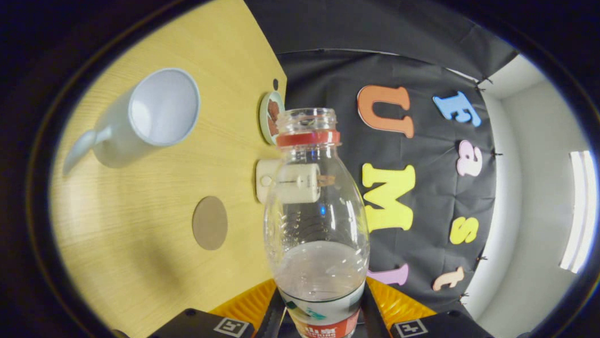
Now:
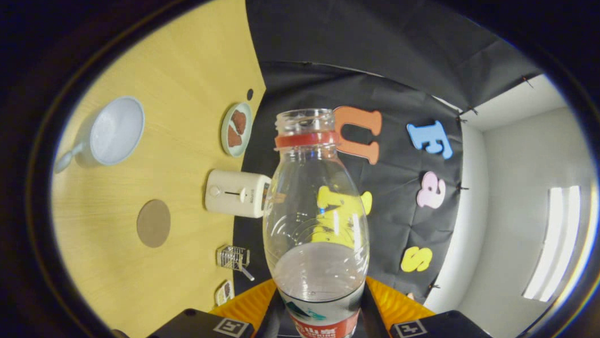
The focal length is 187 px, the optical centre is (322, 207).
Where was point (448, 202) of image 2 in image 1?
[486, 169]
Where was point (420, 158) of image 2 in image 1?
[453, 128]
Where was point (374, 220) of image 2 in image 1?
[420, 193]
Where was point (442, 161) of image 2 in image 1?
[473, 128]
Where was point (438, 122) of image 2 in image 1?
[460, 93]
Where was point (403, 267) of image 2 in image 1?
[452, 239]
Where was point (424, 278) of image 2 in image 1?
[472, 250]
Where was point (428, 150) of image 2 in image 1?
[458, 119]
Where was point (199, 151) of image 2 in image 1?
[243, 142]
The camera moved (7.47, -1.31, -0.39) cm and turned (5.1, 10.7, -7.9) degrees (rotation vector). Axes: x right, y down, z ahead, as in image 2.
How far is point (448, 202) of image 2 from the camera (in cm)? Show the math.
Match in image 1: (486, 169)
Lens distortion: too large to triangulate
Estimated depth ≈ 114.8 cm
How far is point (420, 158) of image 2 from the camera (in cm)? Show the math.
Match in image 1: (453, 128)
Lens distortion: too large to triangulate
Estimated depth ≈ 106.5 cm
